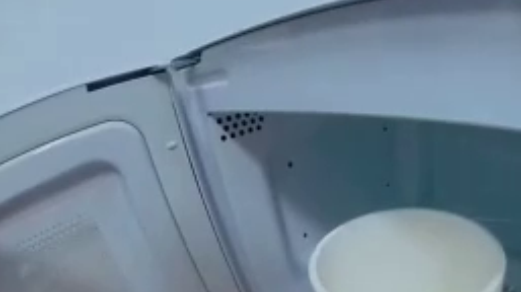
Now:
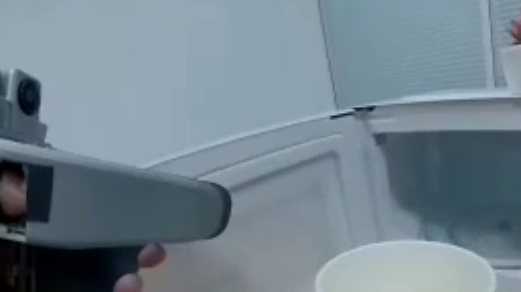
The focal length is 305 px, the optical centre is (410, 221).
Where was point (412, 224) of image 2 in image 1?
hidden
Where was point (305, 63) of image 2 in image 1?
hidden
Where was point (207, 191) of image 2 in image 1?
moved
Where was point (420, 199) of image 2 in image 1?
hidden
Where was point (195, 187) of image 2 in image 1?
moved
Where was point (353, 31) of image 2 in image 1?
out of view
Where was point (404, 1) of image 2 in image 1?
out of view
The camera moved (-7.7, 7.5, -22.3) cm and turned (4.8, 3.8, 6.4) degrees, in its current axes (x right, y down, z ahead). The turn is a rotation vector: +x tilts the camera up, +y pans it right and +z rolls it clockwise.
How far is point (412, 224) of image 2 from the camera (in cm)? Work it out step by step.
Match in image 1: hidden, so can't triangulate
Depth ≈ 49.5 cm
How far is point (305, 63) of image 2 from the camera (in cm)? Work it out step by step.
Match in image 1: hidden, so can't triangulate
Depth ≈ 163.5 cm
